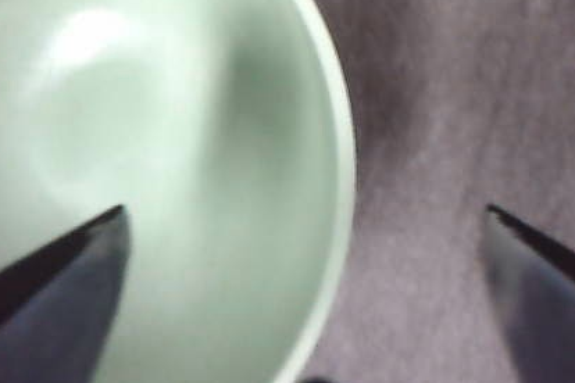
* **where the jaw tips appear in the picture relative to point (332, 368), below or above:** Above.
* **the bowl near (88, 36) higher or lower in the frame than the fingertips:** Higher.
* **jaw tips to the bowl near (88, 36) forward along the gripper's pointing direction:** 0.05 m.
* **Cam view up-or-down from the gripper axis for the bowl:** Up.
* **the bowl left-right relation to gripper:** Left.
